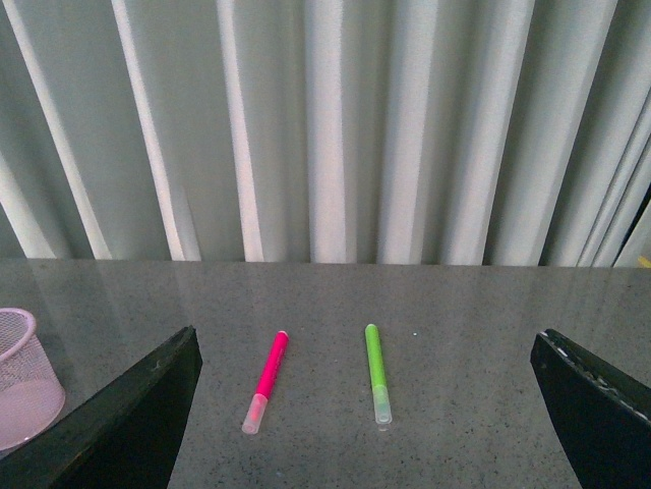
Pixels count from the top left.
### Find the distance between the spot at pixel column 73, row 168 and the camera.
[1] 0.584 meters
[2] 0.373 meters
[1] 0.584 meters

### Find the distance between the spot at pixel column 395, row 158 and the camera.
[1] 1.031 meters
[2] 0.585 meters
[2] 0.585 meters

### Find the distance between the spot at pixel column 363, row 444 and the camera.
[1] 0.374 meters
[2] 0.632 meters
[1] 0.374 meters

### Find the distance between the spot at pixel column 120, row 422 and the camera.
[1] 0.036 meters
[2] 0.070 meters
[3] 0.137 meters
[2] 0.070 meters

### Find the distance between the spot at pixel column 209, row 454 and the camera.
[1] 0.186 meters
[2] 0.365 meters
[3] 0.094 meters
[2] 0.365 meters

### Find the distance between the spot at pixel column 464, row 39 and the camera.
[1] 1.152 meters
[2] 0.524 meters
[2] 0.524 meters

